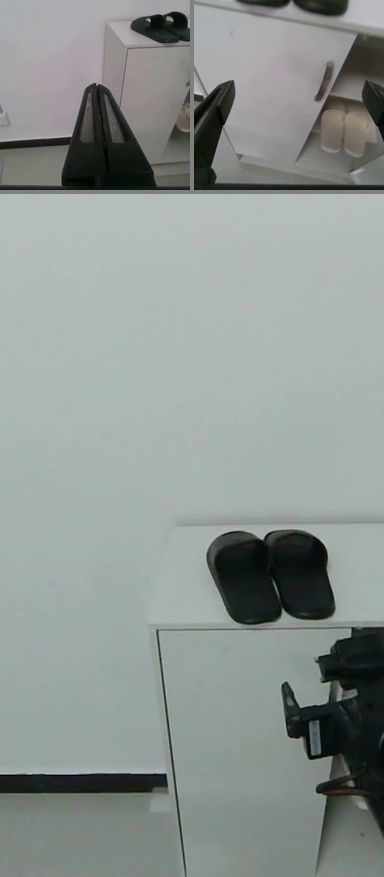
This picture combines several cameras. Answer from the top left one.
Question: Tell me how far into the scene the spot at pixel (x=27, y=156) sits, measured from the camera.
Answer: Around 84.9 centimeters

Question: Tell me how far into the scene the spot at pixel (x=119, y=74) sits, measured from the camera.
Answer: Around 47.2 centimeters

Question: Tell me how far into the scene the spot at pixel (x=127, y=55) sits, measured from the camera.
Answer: Around 42.5 centimeters

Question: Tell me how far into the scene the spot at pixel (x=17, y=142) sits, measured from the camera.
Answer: Around 85.4 centimeters

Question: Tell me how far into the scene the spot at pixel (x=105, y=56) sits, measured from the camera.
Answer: Around 64.0 centimeters

